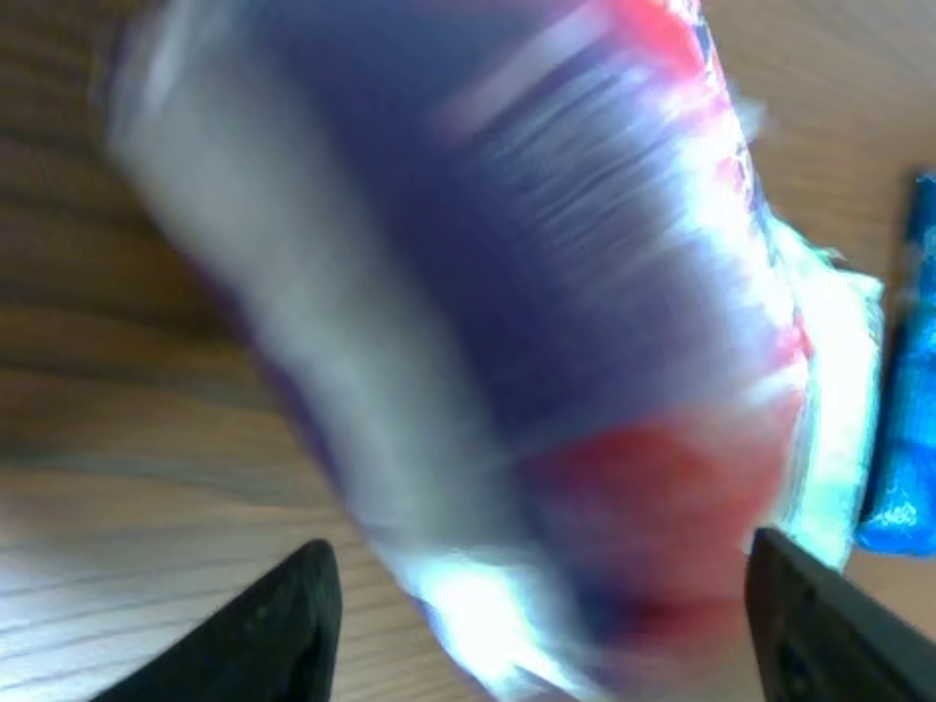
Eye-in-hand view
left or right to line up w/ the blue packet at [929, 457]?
Right.

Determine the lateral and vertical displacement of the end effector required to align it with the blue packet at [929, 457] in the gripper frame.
Right: 18.4 cm; down: 9.6 cm.

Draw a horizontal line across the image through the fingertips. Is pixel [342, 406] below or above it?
Above.

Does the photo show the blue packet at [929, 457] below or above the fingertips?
Above.

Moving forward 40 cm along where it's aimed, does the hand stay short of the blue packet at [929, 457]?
No.

